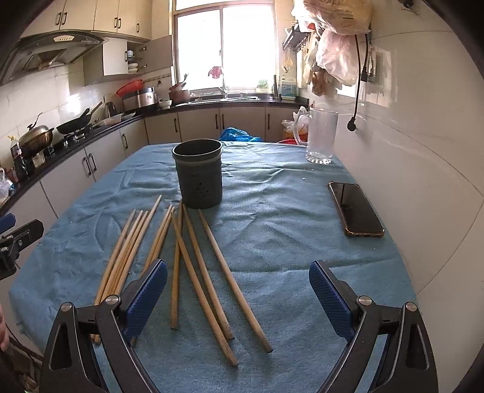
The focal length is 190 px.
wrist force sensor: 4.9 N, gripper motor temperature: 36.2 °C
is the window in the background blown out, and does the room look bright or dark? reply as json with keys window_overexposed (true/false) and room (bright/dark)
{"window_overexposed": true, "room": "bright"}
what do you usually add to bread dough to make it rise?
yeast
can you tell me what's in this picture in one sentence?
a robot gripper's two fingers reach over a blue-covered table in a kitchen, with thin wooden sticks, a dark cup, a clear pitcher and a phone on it.
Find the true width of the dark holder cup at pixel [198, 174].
~0.073 metres.
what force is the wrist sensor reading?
4.9 N
